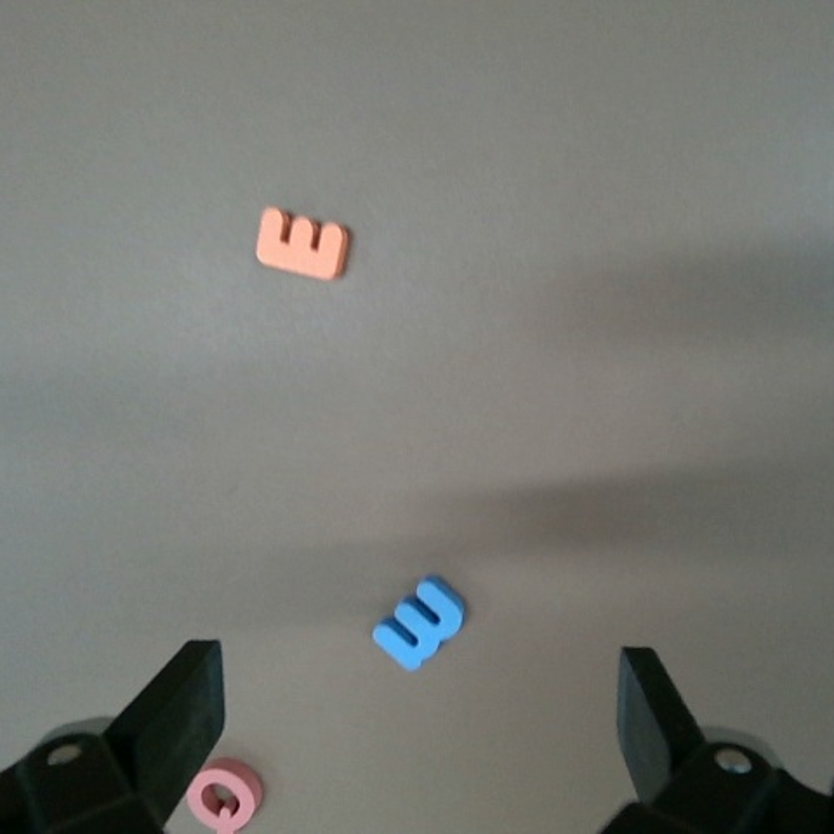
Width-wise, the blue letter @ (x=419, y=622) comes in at 2.4 centimetres.
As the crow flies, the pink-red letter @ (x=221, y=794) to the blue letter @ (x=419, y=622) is 13.8 centimetres.
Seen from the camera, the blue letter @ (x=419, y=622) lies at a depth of 27.5 centimetres.
